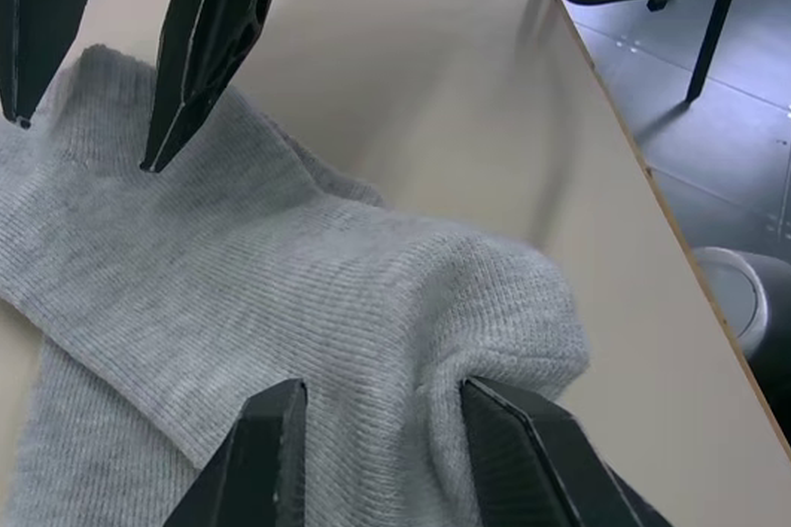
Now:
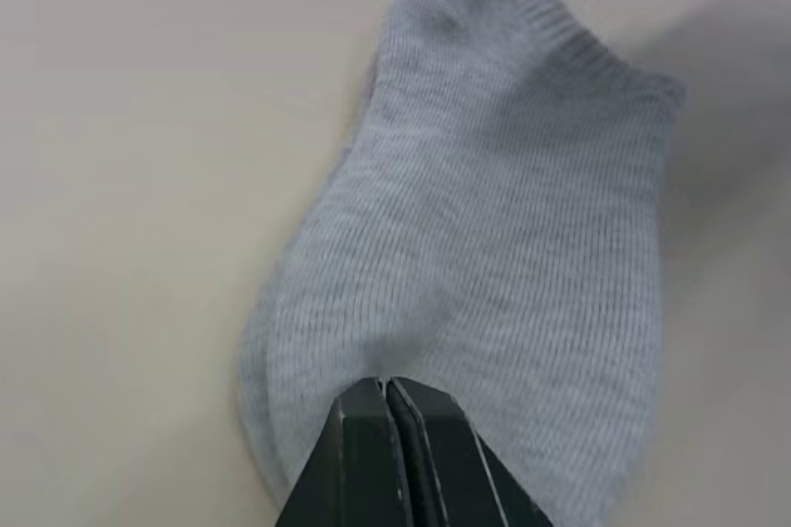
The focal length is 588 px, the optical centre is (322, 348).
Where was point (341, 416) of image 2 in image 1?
on the gripper
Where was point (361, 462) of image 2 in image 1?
on the gripper
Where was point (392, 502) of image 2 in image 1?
on the gripper
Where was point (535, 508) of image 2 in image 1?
on the gripper
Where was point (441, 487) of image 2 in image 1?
on the gripper
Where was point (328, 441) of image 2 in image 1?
on the gripper
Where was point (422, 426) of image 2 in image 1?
on the gripper
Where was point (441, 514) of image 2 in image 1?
on the gripper
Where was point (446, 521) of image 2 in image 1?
on the gripper
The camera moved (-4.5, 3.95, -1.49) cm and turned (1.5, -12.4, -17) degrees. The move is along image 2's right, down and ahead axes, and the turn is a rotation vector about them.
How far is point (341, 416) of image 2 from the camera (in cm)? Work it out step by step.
In image 1: it moves with the camera, so can't triangulate
Depth by eye ~ 7.4 cm
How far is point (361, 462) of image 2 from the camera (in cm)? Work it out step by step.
In image 1: it moves with the camera, so can't triangulate
Depth by eye ~ 6.7 cm
